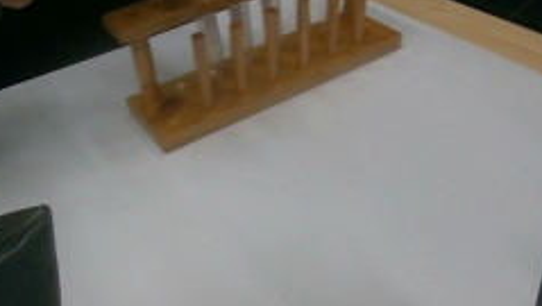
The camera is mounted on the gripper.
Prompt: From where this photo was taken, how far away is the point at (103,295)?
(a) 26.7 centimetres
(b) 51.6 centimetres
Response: a

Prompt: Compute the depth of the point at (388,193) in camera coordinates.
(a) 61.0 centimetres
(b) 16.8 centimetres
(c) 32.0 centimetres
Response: c

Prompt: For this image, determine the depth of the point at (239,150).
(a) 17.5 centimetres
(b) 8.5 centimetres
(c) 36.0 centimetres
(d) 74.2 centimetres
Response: c

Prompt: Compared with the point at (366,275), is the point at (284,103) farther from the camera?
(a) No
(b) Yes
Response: b

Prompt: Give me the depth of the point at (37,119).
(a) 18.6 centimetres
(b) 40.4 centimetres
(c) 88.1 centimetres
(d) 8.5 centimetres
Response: b

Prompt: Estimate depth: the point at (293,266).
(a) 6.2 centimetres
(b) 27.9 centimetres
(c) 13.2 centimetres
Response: b

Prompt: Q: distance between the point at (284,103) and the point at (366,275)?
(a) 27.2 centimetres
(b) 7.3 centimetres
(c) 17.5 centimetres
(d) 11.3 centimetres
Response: c

